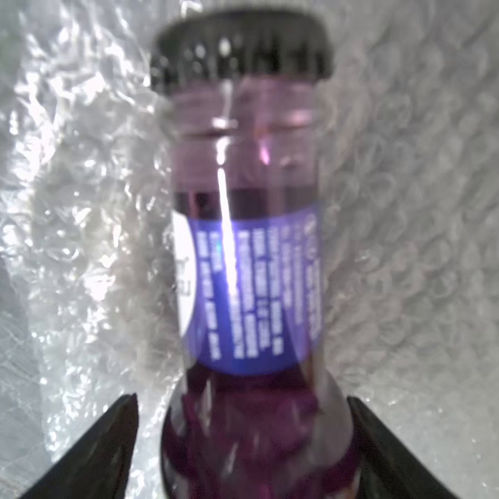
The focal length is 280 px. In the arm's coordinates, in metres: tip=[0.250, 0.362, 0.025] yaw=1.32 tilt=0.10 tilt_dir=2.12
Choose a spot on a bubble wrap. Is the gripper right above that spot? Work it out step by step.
Bubble wrap: at (487, 130)
Where the gripper would land: (245, 373)
Offset right in the image ~ 0.066 m
Offset up in the image ~ 0.082 m
Image right, in the arm's axes = (cos(yaw), sin(yaw)) = (cos(1.32), sin(1.32)) = (0.248, 0.969)
Image up, in the arm's axes = (-sin(yaw), cos(yaw)) = (-0.969, 0.248)
Move = offset right * image right + offset up * image up = 0.066 * (0.248, 0.969) + 0.082 * (-0.969, 0.248) = (-0.063, 0.084) m
New position = tip + move = (0.250, 0.362) + (-0.063, 0.084) = (0.187, 0.446) m
Distance to move = sqrt((-0.063)**2 + 0.084**2) = 0.105 m
Lined up (within 0.02 m)? 0.105 >= 0.02, so no
